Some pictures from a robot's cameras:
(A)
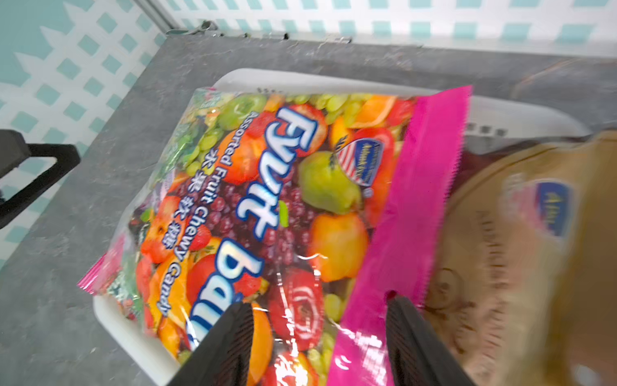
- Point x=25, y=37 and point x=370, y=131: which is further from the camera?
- Point x=25, y=37.
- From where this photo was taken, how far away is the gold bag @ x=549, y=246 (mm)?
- About 135 millimetres.
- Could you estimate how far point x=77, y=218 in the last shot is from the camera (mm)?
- About 495 millimetres.
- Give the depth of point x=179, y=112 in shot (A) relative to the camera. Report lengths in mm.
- About 507 millimetres.
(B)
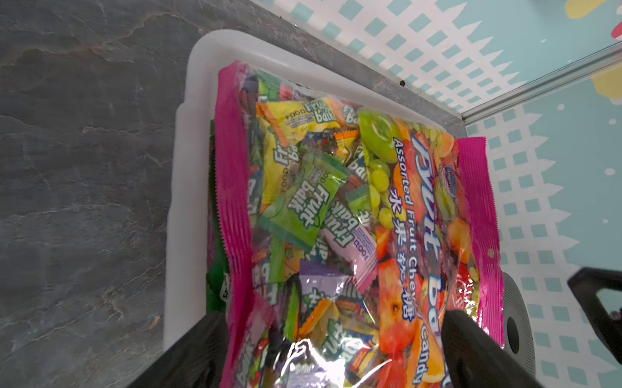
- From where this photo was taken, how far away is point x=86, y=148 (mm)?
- About 205 millimetres.
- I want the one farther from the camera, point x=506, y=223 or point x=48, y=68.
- Point x=506, y=223.
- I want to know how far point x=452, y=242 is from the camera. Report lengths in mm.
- About 200 millimetres.
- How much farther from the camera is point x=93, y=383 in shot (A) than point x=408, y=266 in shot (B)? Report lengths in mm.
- 213 millimetres.
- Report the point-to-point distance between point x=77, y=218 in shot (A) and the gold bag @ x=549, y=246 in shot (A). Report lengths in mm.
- About 630 millimetres.
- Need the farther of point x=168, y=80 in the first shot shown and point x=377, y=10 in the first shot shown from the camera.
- Point x=168, y=80 in the first shot shown.
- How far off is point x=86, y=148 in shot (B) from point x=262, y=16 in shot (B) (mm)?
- About 248 millimetres.
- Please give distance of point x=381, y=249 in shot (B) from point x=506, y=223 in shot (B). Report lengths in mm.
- About 729 millimetres.
